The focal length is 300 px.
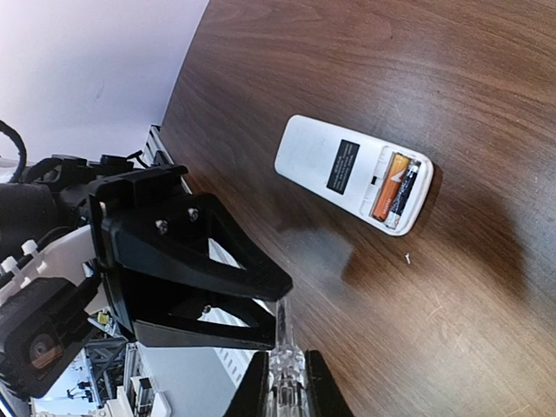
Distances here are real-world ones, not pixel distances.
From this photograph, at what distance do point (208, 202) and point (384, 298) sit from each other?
5.21 inches

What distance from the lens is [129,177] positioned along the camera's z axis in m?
0.139

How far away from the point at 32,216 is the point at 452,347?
0.275 m

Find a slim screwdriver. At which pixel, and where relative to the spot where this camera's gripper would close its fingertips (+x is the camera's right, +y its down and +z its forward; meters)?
(284, 330), offset (-0.001, -0.007, 0.015)

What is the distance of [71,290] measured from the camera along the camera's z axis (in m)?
0.109

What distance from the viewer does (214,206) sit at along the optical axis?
0.158m

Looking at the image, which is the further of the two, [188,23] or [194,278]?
[188,23]

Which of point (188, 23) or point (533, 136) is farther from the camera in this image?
point (188, 23)

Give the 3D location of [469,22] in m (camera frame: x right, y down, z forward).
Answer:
(0.127, -0.126, 0.145)

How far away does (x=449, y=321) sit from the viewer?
0.501 ft

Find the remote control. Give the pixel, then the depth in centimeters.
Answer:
(334, 166), 20.8 centimeters

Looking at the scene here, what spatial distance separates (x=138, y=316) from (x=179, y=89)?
0.479 metres

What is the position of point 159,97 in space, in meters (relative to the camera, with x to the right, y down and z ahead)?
(-0.262, -0.232, 0.564)

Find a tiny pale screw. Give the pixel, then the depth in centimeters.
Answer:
[407, 257], 17.9 centimeters

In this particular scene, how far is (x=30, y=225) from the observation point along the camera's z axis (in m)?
0.137

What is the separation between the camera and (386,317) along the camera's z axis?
0.187 m

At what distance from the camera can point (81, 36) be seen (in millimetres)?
406

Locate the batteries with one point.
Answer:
(395, 186)

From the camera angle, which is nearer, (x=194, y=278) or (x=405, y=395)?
(x=194, y=278)

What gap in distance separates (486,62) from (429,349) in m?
0.188

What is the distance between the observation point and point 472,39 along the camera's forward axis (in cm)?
14.5
